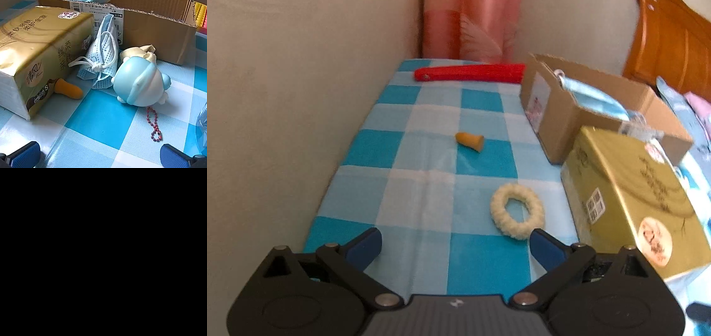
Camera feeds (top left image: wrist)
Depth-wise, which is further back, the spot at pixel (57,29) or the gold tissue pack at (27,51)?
I'd go with the spot at pixel (57,29).

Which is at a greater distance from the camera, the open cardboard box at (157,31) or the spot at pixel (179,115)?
The open cardboard box at (157,31) is farther.

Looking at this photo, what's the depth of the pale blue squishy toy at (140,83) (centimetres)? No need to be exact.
It's roughly 16cm from the lens.

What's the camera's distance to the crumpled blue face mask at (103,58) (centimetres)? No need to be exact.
The crumpled blue face mask at (103,58) sits about 19cm away.

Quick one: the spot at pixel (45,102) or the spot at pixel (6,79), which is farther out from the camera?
The spot at pixel (45,102) is more distant.

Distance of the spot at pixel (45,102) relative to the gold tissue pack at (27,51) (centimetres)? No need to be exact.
Somewhere around 6cm.

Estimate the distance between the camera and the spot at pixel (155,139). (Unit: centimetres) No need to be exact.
It's 16cm away.

